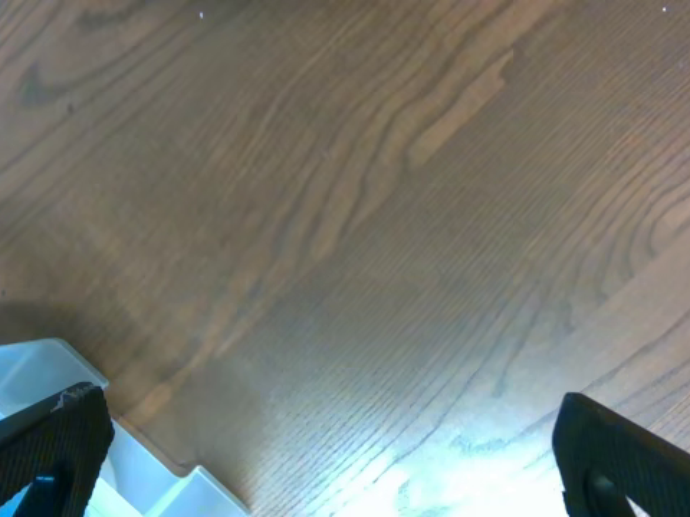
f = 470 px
- What depth does the camera see the spot at [145, 224] at? Tell me briefly.
- Approximately 15.1 inches.
- am i right that the spot at [584, 131] is further from camera than the spot at [631, 458]
Answer yes or no.
- yes
- How much more depth does the spot at [531, 58] have than the spot at [32, 457]? Tell me briefly.
- Around 11.7 inches deeper.
- how far away is the spot at [362, 299] from the camera in this shot
Tell me briefly.
- 15.0 inches, roughly.
- How distant is the spot at [584, 131] from the spot at [155, 325]? Tell me briefly.
- About 15.0 inches apart.
- Give me the depth of the spot at [155, 325]. Tell me briefly.
- Roughly 15.3 inches.
- How far are the spot at [32, 457] and the spot at [631, 458] from each other? Answer in a sentence.
- I'd say 3.7 inches.
